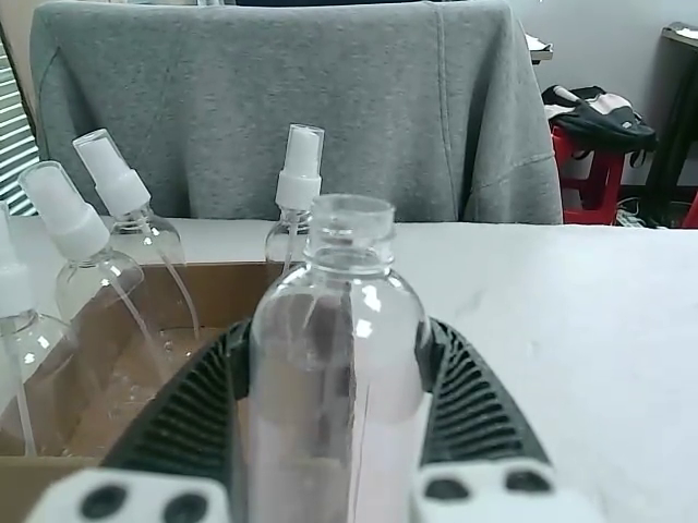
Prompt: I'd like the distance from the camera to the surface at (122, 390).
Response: 11.7 inches.

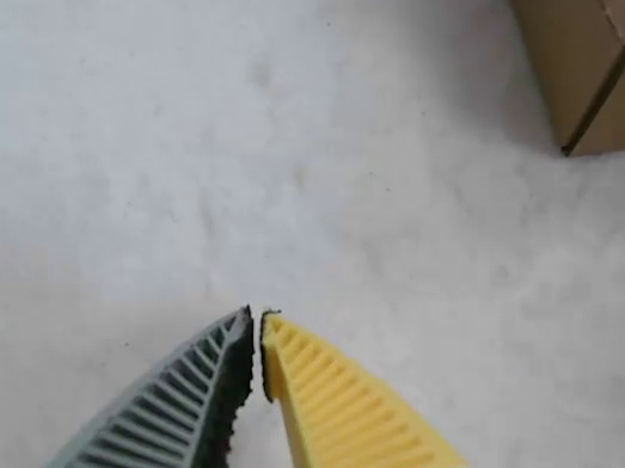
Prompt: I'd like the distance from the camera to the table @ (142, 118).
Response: 8.4 inches.

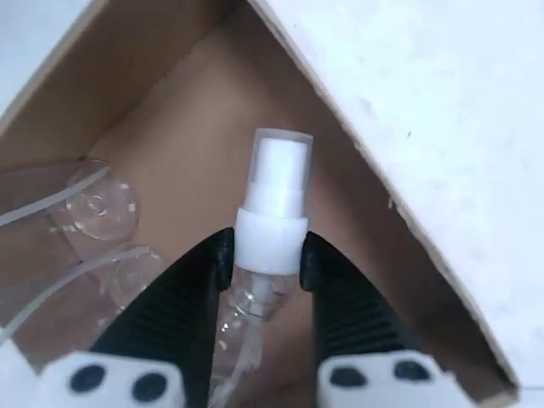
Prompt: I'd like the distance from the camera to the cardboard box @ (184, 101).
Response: 6.8 inches.

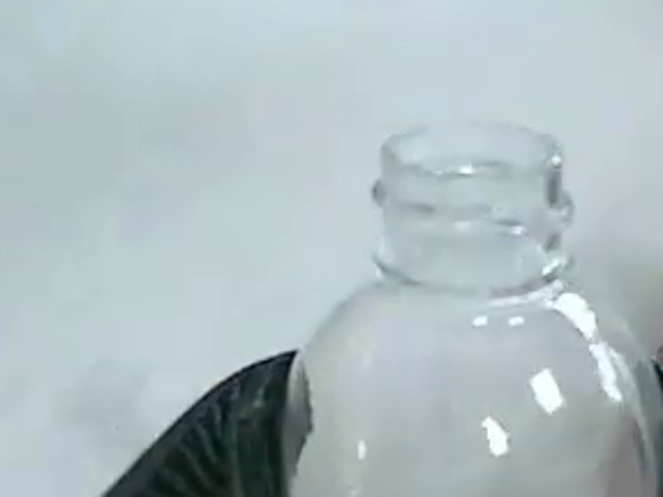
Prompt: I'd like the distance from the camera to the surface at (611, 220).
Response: 14.9 inches.

